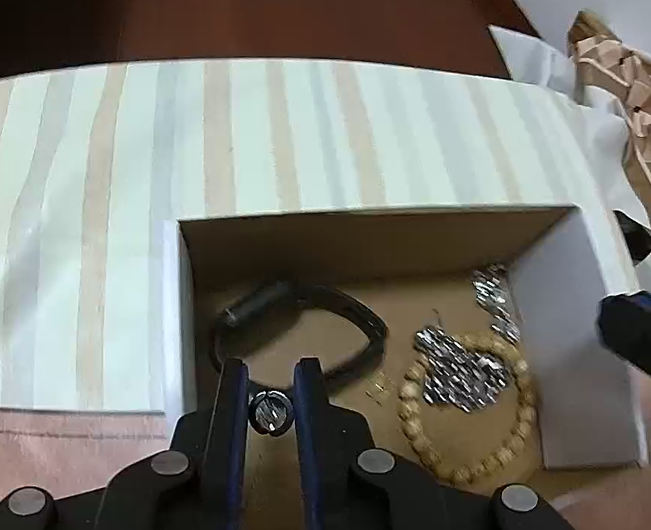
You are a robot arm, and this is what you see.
From where the picture was taken, pixel <390, 77> is about 11.7 inches away.
The distance between the lens and pixel <104, 439> is 7.1 inches.
In this image, the depth of pixel <16, 216> is roughly 8.1 inches.
The 3D distance between pixel <16, 216> and pixel <150, 435> comes to 5.3 inches.
